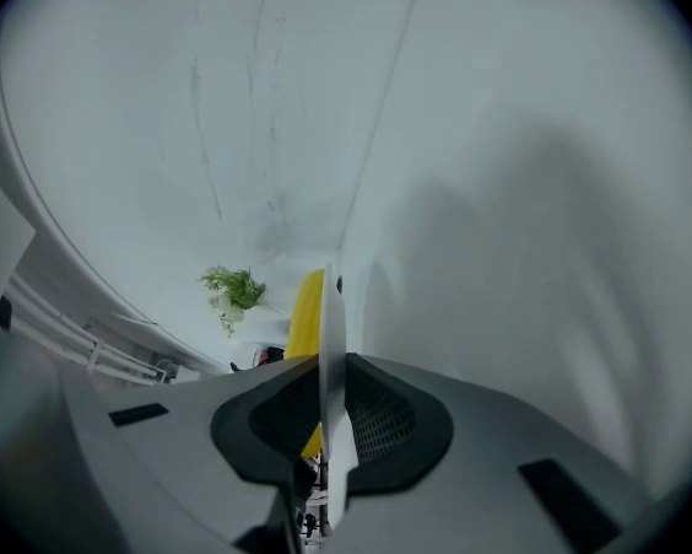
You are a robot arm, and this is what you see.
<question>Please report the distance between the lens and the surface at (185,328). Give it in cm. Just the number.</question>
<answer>113.2</answer>
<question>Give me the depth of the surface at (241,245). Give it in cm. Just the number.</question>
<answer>46.7</answer>
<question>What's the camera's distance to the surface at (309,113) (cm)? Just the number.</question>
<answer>23.1</answer>
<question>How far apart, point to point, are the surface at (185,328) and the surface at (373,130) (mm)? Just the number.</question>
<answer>1679</answer>
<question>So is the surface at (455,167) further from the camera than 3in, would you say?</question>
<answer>yep</answer>
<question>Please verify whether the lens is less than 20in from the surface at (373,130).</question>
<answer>yep</answer>
